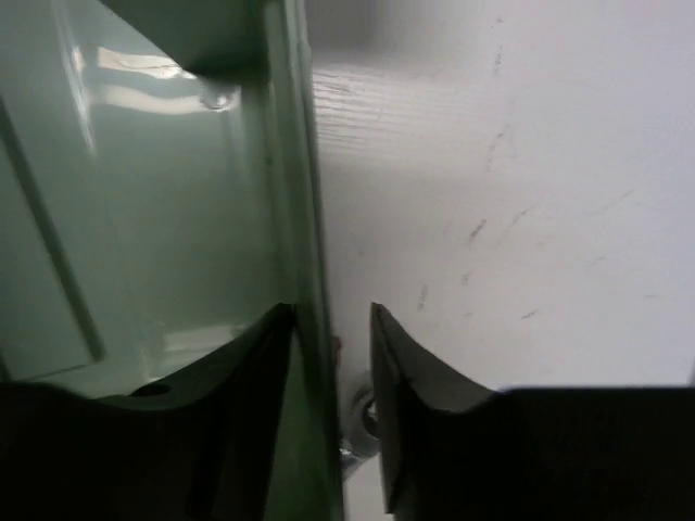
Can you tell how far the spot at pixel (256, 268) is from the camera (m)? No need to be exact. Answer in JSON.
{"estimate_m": 0.20}

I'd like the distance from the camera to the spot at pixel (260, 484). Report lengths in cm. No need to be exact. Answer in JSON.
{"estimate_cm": 10}

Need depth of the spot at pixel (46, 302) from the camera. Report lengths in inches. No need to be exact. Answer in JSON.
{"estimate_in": 7}

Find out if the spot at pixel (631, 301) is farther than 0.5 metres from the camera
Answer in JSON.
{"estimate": false}

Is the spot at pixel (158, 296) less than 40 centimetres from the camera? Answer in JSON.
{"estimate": true}

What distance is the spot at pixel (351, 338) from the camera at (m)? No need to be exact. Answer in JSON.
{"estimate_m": 0.22}

